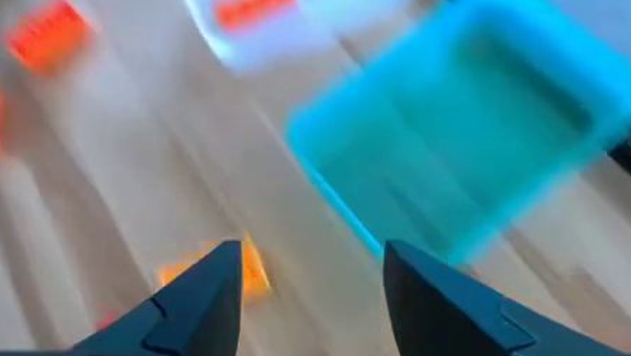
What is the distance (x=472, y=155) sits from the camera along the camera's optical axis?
342mm

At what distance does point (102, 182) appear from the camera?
1.132 ft

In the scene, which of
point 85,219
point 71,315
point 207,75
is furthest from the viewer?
point 207,75

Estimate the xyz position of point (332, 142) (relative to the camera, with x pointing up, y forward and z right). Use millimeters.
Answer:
(27, 350, 12)

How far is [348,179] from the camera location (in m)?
0.339

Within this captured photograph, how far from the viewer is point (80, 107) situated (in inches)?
14.59

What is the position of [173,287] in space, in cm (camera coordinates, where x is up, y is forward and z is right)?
(-1.9, 7.7, -2.4)

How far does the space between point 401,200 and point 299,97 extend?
0.113m

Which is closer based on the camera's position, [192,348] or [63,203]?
[192,348]

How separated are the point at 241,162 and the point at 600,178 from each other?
0.251 metres

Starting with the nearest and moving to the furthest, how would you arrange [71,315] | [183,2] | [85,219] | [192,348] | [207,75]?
[192,348] → [71,315] → [85,219] → [207,75] → [183,2]

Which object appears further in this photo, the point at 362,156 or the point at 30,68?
the point at 30,68

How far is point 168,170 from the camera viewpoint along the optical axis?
1.135 ft

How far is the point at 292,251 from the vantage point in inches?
12.61

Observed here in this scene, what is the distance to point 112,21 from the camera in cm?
40.1

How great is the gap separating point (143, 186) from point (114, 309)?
0.303ft

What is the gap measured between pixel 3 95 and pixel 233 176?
225mm

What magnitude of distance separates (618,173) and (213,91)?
300mm

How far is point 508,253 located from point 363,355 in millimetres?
117

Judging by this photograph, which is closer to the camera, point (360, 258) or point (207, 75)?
point (360, 258)

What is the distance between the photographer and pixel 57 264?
0.322 metres

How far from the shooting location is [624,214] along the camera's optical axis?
321 millimetres

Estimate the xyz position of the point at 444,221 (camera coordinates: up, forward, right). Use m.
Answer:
(-0.030, 0.324, 0.088)
